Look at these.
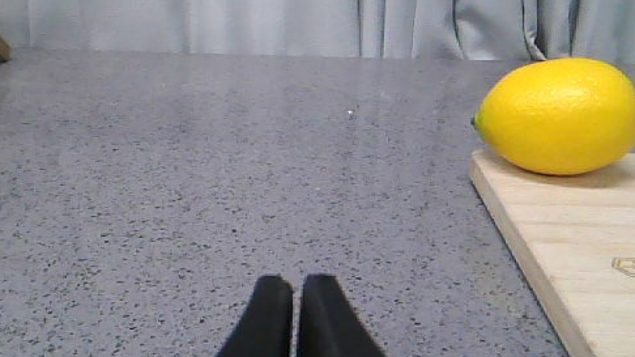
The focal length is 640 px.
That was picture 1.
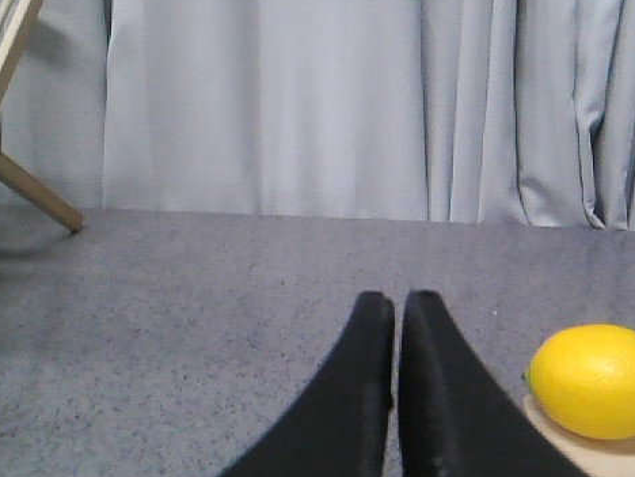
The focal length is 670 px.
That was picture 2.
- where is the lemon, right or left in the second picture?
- Right
